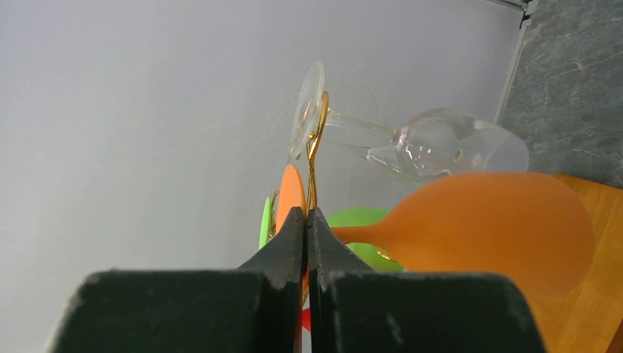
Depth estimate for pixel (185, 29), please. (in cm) 49.5 cm
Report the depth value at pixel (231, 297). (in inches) 1.3 in
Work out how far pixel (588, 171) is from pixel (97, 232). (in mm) 712 mm
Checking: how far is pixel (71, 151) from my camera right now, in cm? 51.0 cm
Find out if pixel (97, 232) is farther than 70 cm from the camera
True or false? false
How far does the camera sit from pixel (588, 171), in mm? 357 mm
